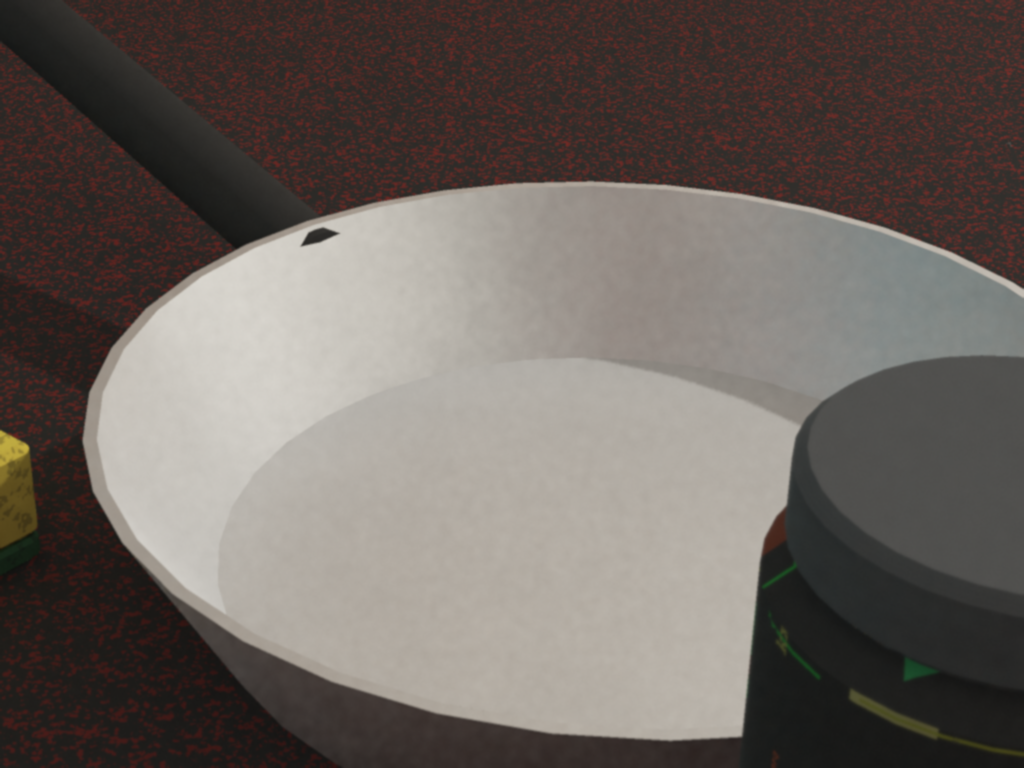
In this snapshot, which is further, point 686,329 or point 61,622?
point 686,329

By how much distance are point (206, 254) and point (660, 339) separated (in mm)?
150

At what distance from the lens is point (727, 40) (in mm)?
795

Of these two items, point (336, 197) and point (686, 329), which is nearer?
point (686, 329)

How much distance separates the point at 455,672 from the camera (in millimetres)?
434

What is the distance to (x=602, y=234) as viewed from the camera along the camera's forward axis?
0.558 metres

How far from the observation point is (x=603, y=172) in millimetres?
679

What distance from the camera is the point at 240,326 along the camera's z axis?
0.511m

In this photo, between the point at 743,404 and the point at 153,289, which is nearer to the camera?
the point at 743,404

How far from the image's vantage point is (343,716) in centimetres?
38.0

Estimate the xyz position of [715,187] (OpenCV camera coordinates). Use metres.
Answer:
(0.068, -0.065, 0.671)

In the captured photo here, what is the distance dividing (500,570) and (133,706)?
0.298ft

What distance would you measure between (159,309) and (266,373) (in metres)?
0.038

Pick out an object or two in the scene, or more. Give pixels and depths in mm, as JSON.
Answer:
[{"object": "pan", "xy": [482, 435], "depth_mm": 520}]

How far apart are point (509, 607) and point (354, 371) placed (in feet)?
0.342

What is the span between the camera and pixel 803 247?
547 mm

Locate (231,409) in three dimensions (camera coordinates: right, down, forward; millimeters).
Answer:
(-70, 6, 501)

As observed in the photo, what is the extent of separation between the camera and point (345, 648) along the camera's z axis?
1.446ft
